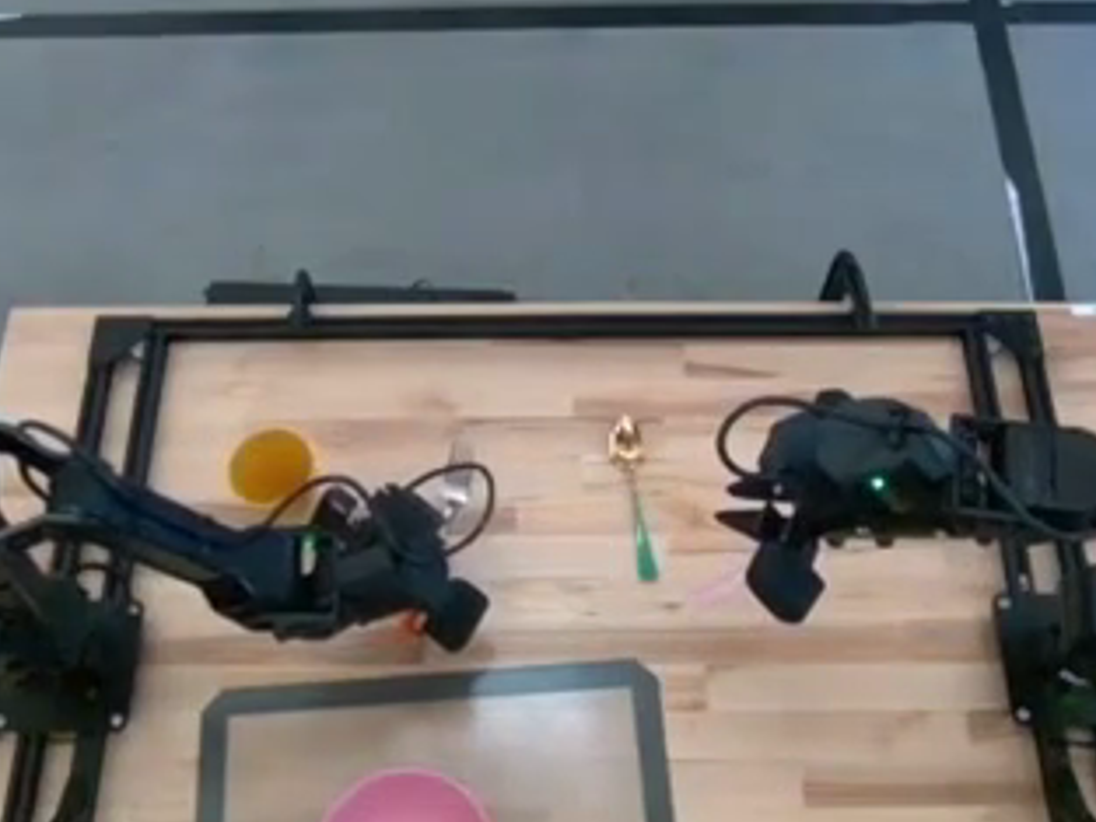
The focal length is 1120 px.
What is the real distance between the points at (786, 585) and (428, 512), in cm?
29.7
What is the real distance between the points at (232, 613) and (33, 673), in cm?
21.4
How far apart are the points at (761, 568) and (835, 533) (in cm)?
6.9
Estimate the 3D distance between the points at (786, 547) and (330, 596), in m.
0.34
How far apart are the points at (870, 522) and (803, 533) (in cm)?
5.5
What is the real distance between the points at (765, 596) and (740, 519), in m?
0.08
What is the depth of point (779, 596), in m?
0.82
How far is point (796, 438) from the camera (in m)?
0.80
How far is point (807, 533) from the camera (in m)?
0.85
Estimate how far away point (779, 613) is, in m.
0.84
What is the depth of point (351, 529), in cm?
98.9
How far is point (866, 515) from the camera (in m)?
0.81
